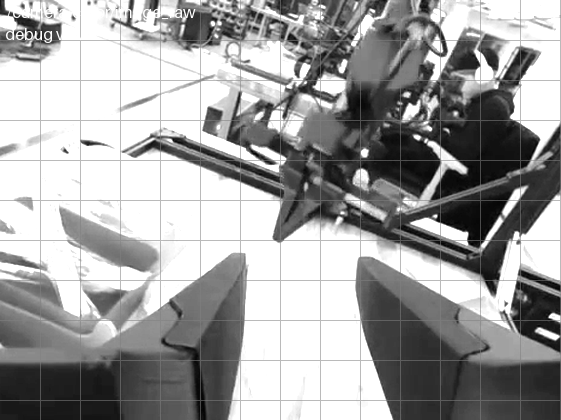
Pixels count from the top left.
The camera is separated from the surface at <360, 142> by 0.4 m.
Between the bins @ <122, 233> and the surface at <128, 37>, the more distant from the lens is the surface at <128, 37>.
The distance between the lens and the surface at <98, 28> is 5.2 m.
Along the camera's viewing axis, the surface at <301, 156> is 0.4 m out.
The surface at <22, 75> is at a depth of 3.1 m.
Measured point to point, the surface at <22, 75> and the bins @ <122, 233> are 3.5 m apart.
